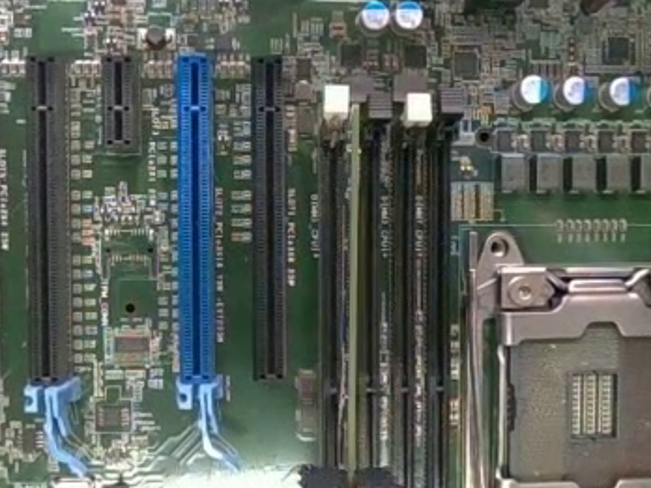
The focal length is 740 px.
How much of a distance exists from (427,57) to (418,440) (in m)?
0.112

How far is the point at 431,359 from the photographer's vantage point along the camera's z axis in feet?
0.704

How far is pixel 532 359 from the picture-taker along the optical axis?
0.708 ft

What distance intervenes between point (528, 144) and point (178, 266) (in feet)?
0.353

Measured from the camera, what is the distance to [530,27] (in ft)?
0.717

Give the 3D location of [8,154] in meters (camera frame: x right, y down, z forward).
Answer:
(-0.090, -0.025, 0.207)

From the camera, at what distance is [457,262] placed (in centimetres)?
21.7

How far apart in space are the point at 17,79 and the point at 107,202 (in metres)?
0.043

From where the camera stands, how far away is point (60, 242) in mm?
206

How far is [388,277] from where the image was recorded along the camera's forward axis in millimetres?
214

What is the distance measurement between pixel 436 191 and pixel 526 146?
0.031 m

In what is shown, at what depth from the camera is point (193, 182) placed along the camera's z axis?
0.206 meters

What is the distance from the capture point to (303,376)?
21.4 cm

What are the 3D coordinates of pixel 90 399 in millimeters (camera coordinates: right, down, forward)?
(-67, 45, 210)

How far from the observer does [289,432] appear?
0.701 ft

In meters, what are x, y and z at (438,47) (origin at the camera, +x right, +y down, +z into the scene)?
(0.033, -0.057, 0.216)

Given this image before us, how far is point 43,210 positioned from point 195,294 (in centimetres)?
4.8

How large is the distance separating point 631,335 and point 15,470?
0.182 metres
